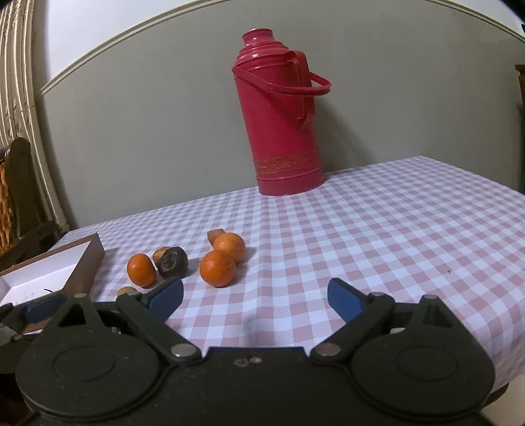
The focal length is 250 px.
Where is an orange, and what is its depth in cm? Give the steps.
Position in the image: (217, 268)
Opposite edges: (204, 256), (231, 282)
Apparent size = √((231 - 204)² + (282 - 256)²) = 37 px
Real size ≈ 3.7 cm
Depth = focal length · real size / apparent size = 250 · 3.7 / 37 = 25.0 cm
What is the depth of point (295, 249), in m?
0.284
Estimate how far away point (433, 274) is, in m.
0.177
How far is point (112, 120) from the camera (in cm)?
56.8
